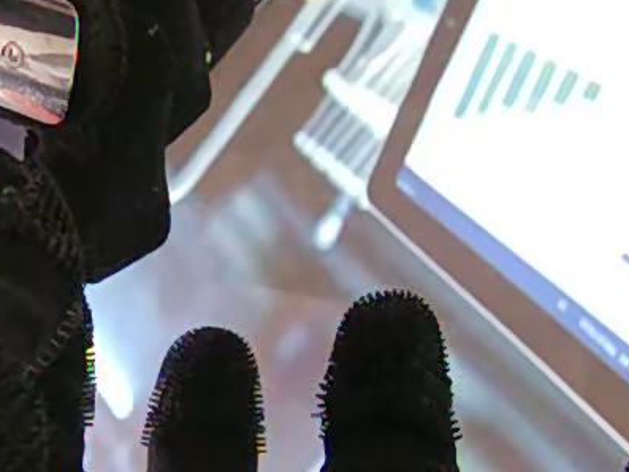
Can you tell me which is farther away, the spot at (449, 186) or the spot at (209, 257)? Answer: spot at (209, 257)
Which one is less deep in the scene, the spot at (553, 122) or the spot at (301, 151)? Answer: spot at (553, 122)
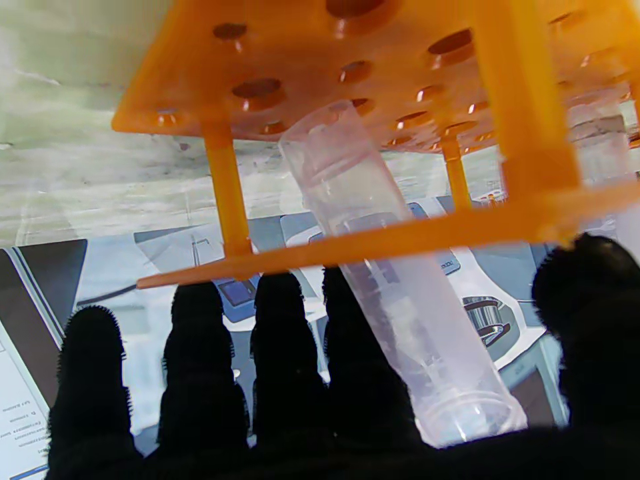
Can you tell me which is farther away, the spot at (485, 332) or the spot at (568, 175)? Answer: spot at (485, 332)
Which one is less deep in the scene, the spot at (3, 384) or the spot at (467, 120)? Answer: spot at (467, 120)
